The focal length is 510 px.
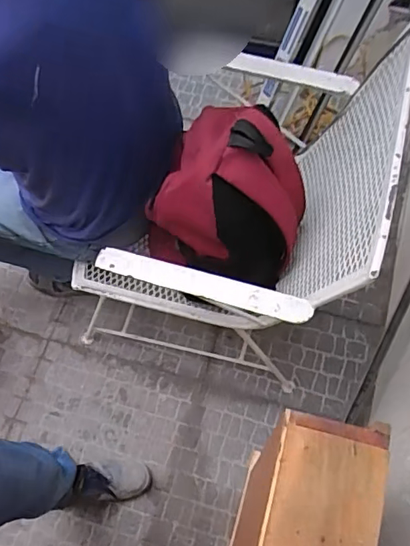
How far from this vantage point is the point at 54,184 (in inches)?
38.41

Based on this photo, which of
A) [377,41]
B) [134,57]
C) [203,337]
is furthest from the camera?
[377,41]

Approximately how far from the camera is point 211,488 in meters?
1.210

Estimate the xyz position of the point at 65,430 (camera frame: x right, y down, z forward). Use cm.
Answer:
(-36.5, 41.1, 127.2)

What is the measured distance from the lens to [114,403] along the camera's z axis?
1.317 metres

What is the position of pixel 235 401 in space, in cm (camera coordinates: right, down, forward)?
(7.8, 34.2, 131.8)

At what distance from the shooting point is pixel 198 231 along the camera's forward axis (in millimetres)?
912

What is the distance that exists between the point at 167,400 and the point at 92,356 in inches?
9.65

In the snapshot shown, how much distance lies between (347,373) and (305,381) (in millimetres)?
115

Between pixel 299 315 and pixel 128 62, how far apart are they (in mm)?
483

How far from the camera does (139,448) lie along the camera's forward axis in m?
1.257

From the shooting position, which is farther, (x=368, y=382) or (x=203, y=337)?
(x=203, y=337)

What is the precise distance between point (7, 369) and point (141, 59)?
90.5 cm

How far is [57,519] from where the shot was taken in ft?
3.767

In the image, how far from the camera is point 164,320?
1.405m

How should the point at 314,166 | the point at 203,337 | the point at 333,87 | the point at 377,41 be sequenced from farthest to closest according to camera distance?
the point at 377,41 > the point at 203,337 > the point at 314,166 > the point at 333,87

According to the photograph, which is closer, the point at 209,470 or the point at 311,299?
the point at 311,299

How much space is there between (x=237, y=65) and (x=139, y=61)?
1.246 feet

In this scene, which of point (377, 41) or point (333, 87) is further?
point (377, 41)

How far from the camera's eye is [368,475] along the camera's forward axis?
65.9 cm

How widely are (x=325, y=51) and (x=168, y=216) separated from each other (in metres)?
1.088

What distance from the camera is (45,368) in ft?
4.484

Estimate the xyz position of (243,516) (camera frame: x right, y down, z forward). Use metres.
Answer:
(0.092, 0.587, 1.175)
